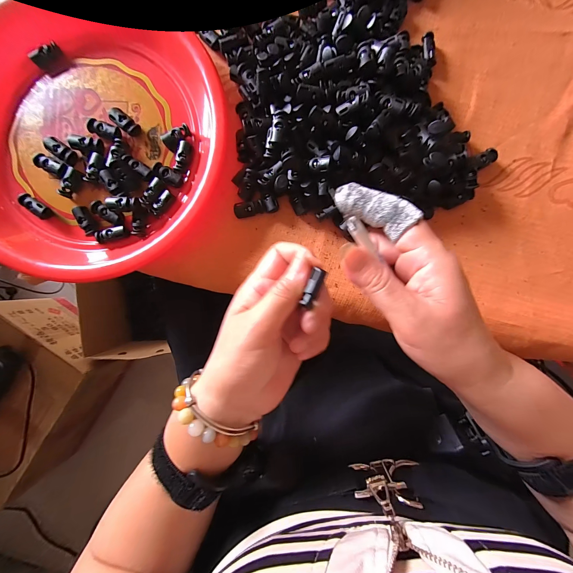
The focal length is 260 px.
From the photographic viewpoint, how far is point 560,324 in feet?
0.806

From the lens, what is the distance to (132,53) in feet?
0.825

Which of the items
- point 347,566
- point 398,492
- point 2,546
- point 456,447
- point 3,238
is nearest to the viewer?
point 347,566

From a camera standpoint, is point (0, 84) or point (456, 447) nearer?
point (456, 447)

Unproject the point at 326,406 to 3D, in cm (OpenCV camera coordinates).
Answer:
(4.3, 12.7, 28.0)

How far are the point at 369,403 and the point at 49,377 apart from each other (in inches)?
25.97

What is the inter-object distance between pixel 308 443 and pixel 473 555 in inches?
5.65

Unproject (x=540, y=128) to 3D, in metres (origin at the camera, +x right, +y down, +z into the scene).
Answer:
(0.239, -0.149, 0.247)

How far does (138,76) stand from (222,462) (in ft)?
1.162

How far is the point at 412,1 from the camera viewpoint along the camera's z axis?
0.248m

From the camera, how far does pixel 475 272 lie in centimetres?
24.8

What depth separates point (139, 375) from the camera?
825 mm

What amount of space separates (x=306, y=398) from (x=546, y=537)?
8.64 inches

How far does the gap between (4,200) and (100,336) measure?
1.500 ft

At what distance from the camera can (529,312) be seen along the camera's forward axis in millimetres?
246

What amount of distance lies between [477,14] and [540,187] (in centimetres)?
17.5

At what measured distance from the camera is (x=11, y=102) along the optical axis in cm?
25.7

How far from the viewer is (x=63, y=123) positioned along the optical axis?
0.819 ft

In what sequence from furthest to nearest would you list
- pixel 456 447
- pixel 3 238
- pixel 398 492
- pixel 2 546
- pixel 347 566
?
pixel 2 546
pixel 3 238
pixel 456 447
pixel 398 492
pixel 347 566

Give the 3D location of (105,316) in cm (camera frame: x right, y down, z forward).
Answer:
(-43.8, 7.3, 63.4)

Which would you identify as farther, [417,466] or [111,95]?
[111,95]

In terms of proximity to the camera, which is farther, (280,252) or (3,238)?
(3,238)

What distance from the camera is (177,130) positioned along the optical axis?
243 mm
